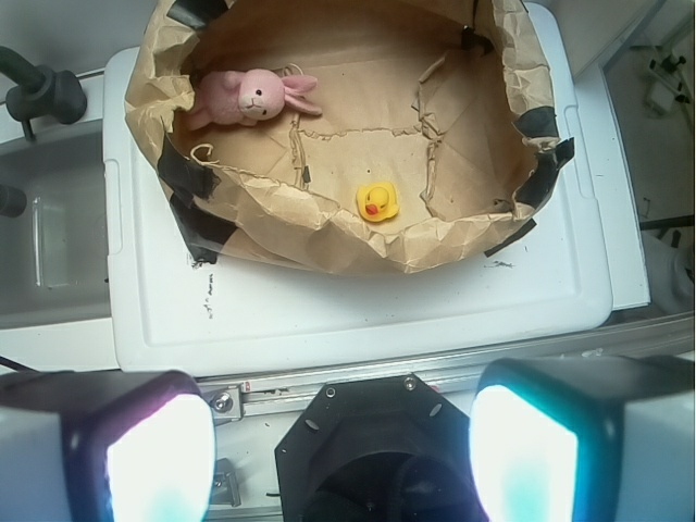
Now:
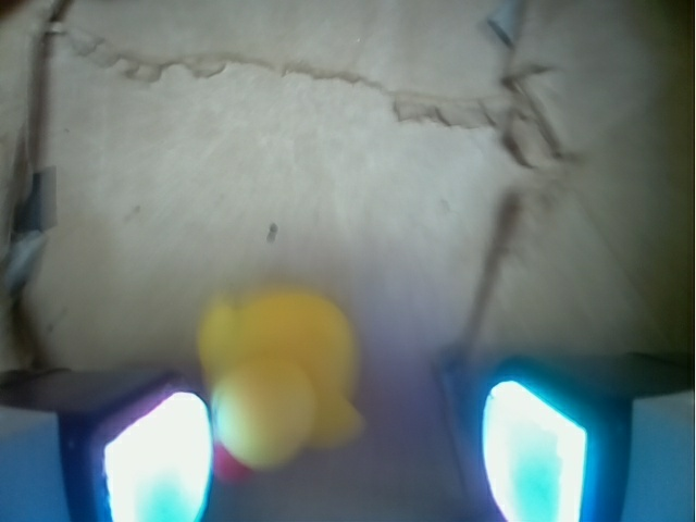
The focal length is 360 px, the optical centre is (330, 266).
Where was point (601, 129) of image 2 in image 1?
[449, 125]
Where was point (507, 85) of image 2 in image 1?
[420, 121]
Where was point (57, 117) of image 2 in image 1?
[306, 153]
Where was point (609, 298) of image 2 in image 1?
[464, 167]
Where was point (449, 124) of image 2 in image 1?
[407, 134]
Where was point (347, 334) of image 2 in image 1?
[394, 190]
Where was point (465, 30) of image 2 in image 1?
[406, 110]
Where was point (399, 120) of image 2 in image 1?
[394, 136]
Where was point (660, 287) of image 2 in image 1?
[480, 161]
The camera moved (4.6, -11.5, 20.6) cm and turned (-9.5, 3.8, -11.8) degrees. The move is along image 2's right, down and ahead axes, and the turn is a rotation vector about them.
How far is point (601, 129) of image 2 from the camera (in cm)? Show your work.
Same point in image 1: (449, 125)
Lens distortion: too large to triangulate
Estimated depth ≈ 7.7 cm
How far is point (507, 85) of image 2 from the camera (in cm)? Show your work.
Same point in image 1: (420, 121)
Lens distortion: too large to triangulate
Estimated depth ≈ 7.7 cm
